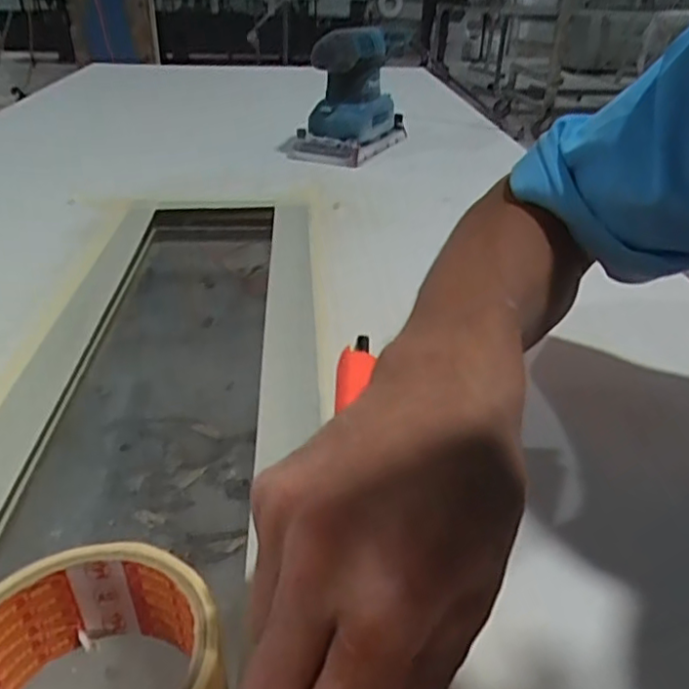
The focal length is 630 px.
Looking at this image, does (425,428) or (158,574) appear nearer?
(425,428)

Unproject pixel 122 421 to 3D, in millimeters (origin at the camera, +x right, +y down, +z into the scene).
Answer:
(-569, 196, 1623)

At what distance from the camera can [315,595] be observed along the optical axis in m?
0.166

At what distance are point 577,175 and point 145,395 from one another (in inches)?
59.49

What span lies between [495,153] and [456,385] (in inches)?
34.93

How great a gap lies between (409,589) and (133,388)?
159.2 centimetres

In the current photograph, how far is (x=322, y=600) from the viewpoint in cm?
16.6

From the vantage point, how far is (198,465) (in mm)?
1623

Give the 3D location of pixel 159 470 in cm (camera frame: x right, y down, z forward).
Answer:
(-45.6, 31.1, 156.0)

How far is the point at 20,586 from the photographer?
0.228 metres

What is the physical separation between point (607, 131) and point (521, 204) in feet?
0.175

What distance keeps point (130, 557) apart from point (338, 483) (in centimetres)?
10.9

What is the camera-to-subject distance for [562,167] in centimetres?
32.7

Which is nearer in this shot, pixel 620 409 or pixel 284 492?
pixel 284 492

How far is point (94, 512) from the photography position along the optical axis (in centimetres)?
143.3

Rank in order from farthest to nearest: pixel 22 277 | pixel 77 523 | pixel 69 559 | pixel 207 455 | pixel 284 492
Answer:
1. pixel 207 455
2. pixel 77 523
3. pixel 22 277
4. pixel 69 559
5. pixel 284 492

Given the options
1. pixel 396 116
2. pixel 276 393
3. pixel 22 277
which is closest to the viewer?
pixel 276 393

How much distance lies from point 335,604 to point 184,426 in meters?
1.583

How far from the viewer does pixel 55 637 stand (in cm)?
24.9

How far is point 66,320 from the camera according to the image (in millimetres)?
444

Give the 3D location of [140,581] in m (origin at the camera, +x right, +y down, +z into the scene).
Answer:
(-0.079, 0.091, 0.244)

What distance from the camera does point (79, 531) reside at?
1416 mm

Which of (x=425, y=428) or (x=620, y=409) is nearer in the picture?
(x=425, y=428)
